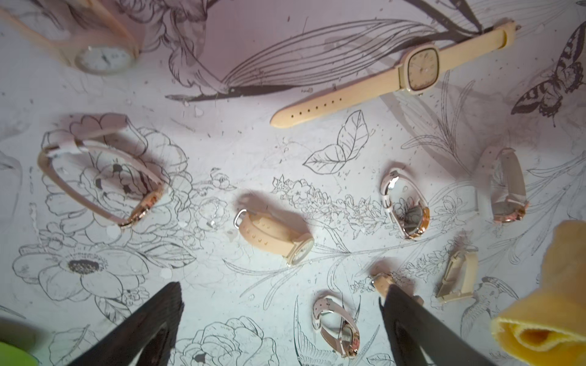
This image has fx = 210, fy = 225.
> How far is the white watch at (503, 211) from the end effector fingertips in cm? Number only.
26
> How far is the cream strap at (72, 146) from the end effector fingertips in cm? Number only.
16
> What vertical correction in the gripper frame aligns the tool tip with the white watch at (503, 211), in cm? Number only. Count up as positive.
-4
